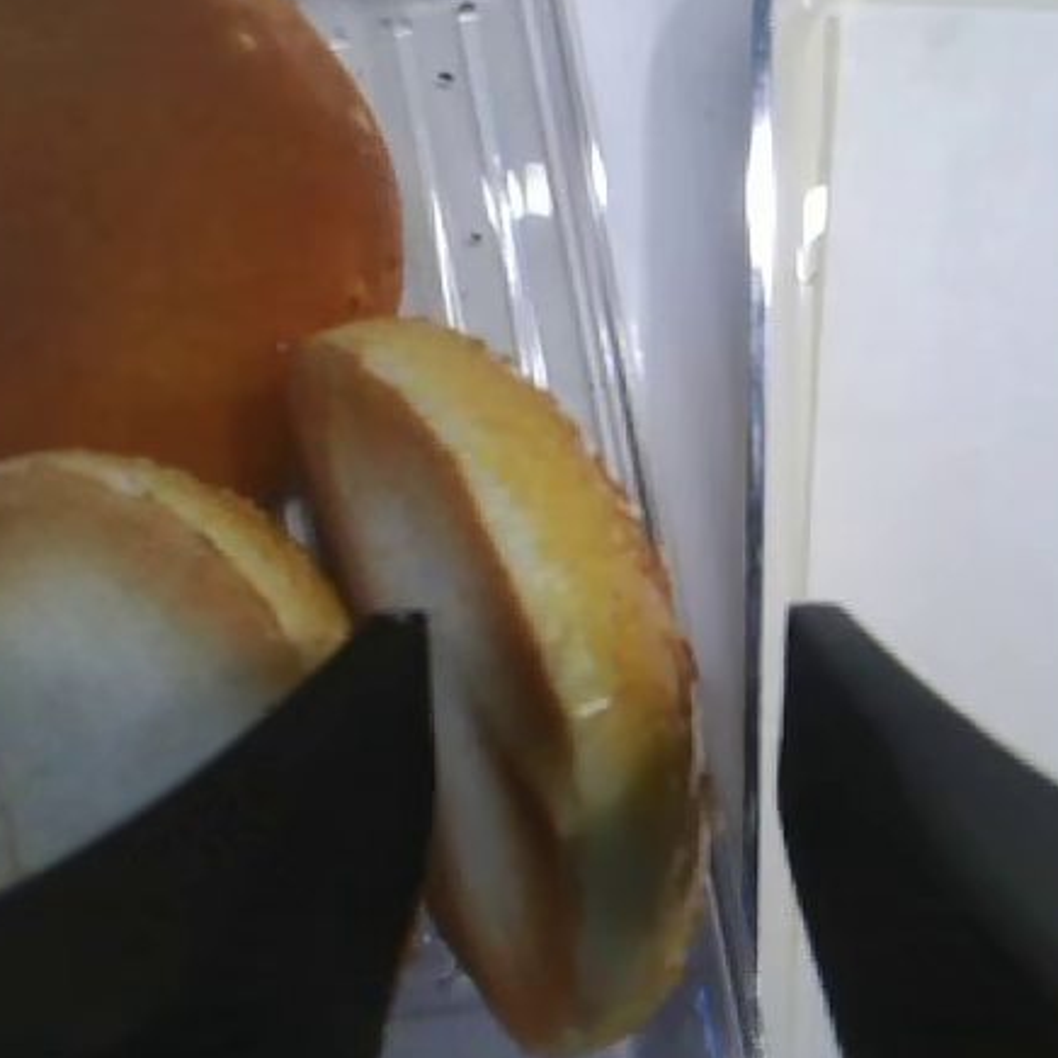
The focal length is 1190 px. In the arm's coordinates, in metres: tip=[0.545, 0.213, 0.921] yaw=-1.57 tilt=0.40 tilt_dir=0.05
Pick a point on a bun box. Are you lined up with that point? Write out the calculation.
Bun box: at (469, 81)
Spot straight below the gripper: (600, 737)
Gap right in the image ≈ -0.022 m
Gap up in the image ≈ 0.095 m
Image right, in the arm's axes = (cos(yaw), sin(yaw)) = (cos(-1.57), sin(-1.57)) = (0.001, -1.000)
Image up, in the arm's axes = (-sin(yaw), cos(yaw)) = (1.000, 0.001)
Move = gap right × image right + gap up × image up = -0.022 × (0.001, -1.000) + 0.095 × (1.000, 0.001) = (0.095, 0.022) m
Goal = tip + move = (0.545, 0.213) + (0.095, 0.022) = (0.640, 0.235) m
Distance to move = √(0.095² + 0.022²) = 0.098 m
Lined up (within 0.02 m)? 0.098 ≥ 0.02, so no
